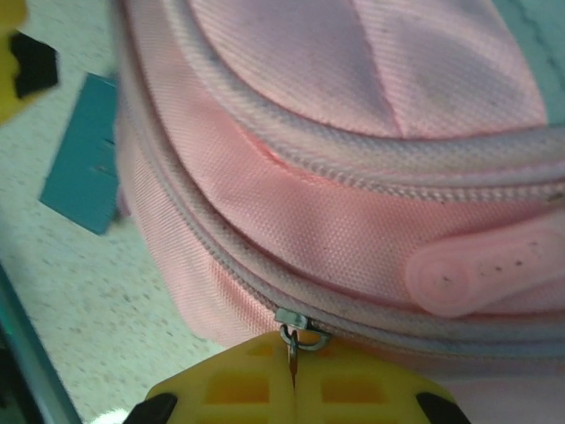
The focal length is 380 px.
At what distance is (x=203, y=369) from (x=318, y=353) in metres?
0.023

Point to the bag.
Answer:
(347, 215)

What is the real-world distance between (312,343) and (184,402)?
2.9 centimetres

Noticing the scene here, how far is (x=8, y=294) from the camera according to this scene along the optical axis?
0.319 meters

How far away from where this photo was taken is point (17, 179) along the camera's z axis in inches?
13.18

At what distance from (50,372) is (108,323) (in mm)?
69

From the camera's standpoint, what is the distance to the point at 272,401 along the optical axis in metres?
0.062

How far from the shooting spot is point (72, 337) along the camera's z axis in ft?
0.939

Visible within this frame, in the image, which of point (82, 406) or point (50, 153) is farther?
point (50, 153)

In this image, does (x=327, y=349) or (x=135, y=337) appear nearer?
(x=327, y=349)

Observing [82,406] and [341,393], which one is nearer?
[341,393]

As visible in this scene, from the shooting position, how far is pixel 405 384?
65 mm

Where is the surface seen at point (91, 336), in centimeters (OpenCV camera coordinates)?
(-13.9, 9.0, 27.9)

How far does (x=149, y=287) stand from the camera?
0.263m

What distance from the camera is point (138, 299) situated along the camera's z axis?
265 millimetres

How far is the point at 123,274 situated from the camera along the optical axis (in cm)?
27.3

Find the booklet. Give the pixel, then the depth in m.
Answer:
(84, 157), 0.278 m

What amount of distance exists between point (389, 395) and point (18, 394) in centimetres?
34.1

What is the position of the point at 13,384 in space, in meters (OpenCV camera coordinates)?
(-0.210, 0.135, 0.301)
